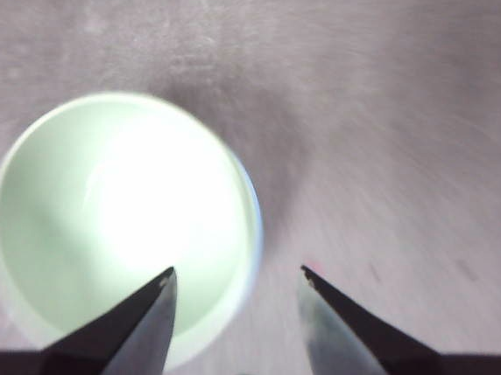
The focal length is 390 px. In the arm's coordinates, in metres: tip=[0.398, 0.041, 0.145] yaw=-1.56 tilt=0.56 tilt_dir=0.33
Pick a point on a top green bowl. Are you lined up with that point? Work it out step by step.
Top green bowl: pixel (126, 214)
Going straight down, the gripper lands at: (274, 271)
Offset right in the image ≈ -0.098 m
Offset up in the image ≈ 0.036 m
Image right, in the arm's axes = (cos(yaw), sin(yaw)) = (cos(-1.56), sin(-1.56)) = (0.011, -1.000)
Image up, in the arm's axes = (-sin(yaw), cos(yaw)) = (1.000, 0.011)
Move = offset right * image right + offset up * image up = -0.098 * (0.011, -1.000) + 0.036 * (1.000, 0.011) = (0.035, 0.098) m
Goal = tip + move = (0.398, 0.041) + (0.035, 0.098) = (0.433, 0.139) m
Distance to move = sqrt(0.035^2 + 0.098^2) = 0.104 m
Lined up (within 0.02 m)? 0.104 >= 0.02, so no
